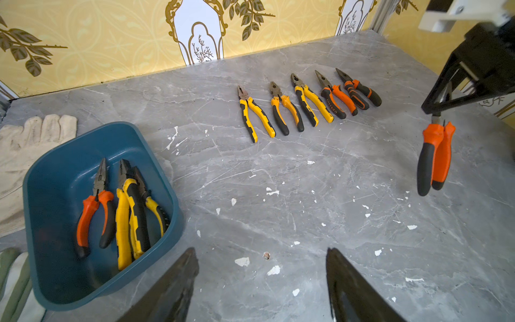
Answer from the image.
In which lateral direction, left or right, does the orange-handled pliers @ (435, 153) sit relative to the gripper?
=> Right
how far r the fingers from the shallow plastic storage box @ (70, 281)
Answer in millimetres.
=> Around 293 millimetres
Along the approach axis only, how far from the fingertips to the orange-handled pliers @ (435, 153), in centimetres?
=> Around 17.3 centimetres
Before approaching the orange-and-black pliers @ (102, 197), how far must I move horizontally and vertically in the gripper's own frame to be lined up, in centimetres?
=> 25.5 centimetres to the left / 10.1 centimetres down
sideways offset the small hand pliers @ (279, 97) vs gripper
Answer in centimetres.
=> 5.1 centimetres to the right
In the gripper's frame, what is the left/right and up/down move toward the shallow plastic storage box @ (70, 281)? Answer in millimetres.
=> 241 millimetres to the left / 150 millimetres down
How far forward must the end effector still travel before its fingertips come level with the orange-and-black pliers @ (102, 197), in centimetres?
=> Around 17.0 centimetres
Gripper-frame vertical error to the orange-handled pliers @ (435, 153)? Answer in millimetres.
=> 28 millimetres down
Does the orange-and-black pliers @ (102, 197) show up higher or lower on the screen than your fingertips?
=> Higher
